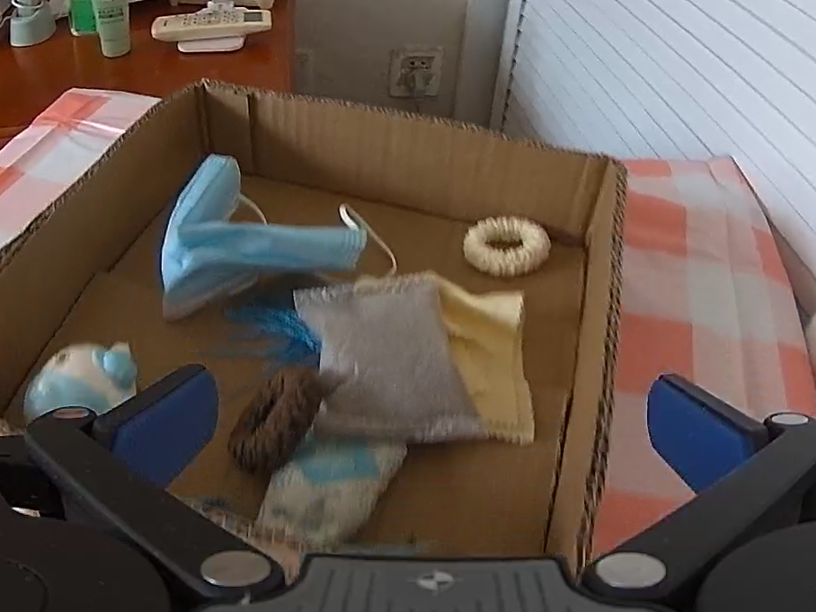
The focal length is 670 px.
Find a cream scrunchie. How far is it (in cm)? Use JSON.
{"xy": [525, 246], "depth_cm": 35.6}
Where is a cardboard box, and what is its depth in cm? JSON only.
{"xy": [80, 275], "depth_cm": 29.7}
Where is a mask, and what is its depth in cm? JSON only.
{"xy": [210, 258], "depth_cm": 26.9}
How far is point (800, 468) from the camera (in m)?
0.08
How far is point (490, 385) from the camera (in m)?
0.28
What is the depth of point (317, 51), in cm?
101.0
